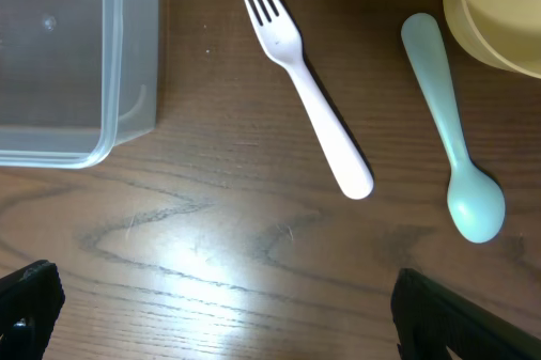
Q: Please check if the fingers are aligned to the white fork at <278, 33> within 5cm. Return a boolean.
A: False
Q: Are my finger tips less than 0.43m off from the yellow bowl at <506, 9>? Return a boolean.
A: True
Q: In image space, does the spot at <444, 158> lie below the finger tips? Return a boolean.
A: False
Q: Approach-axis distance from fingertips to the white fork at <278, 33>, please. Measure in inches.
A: 7.1in
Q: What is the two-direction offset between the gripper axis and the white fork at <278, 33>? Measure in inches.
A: Right: 1.5in, up: 2.2in
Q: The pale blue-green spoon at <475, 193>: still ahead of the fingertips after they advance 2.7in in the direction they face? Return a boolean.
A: True
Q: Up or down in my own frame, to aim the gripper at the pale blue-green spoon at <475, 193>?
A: Down
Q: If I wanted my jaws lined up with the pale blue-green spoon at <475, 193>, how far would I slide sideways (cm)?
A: Right: 16.8cm
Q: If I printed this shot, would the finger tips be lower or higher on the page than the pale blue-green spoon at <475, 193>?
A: Lower
